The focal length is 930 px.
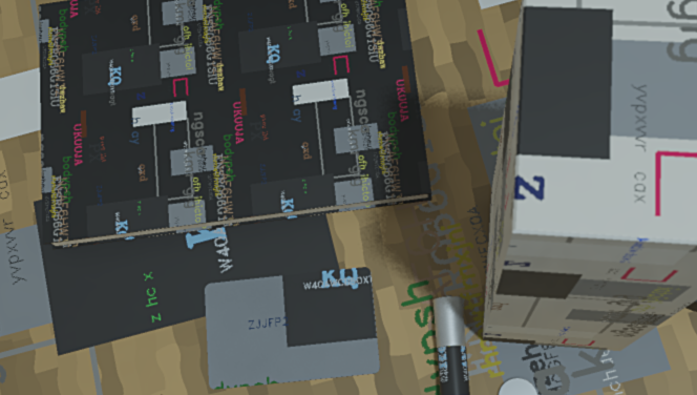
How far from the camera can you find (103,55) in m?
0.507

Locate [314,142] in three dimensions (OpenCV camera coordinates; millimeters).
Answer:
(-18, -28, 481)

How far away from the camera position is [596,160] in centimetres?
24.9

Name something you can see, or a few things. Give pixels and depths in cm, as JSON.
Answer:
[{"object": "battery", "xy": [451, 349], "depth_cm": 44.3}, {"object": "book", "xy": [228, 104], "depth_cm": 49.2}, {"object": "box", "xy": [627, 161], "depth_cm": 24.8}]

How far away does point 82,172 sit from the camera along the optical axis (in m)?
0.490

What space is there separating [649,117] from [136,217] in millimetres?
299

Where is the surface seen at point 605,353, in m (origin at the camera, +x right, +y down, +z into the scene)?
(0.125, 0.076, 0.449)

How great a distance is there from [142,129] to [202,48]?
0.054 meters

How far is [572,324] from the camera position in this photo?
15.05 inches

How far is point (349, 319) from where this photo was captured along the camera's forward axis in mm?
466

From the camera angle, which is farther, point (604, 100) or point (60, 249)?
point (60, 249)

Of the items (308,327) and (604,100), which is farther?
(308,327)

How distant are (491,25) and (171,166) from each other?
18.7 centimetres

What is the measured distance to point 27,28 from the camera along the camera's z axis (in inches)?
20.95

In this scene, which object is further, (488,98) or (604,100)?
(488,98)

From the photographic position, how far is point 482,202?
477 mm

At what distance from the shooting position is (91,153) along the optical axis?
19.37 inches

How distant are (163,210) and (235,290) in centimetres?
5.5
